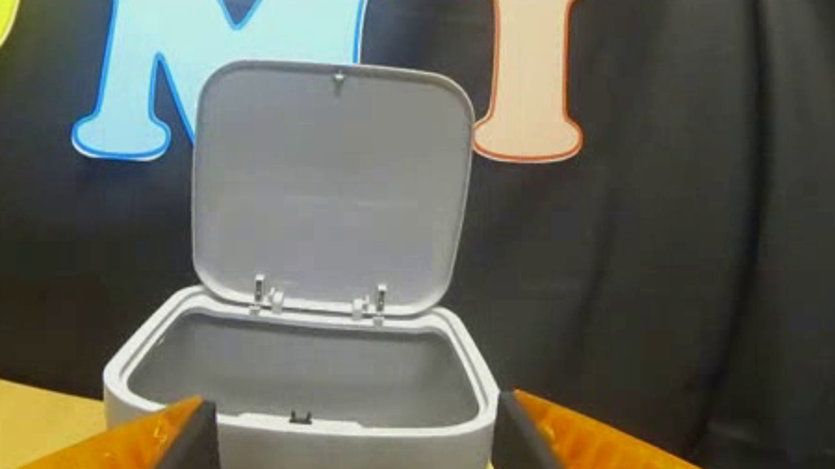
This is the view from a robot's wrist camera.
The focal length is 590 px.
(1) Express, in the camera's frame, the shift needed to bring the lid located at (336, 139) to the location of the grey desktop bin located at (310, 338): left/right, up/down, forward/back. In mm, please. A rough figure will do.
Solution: left 20 millimeters / down 160 millimeters / forward 13 millimeters
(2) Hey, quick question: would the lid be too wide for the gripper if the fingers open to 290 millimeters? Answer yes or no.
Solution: no
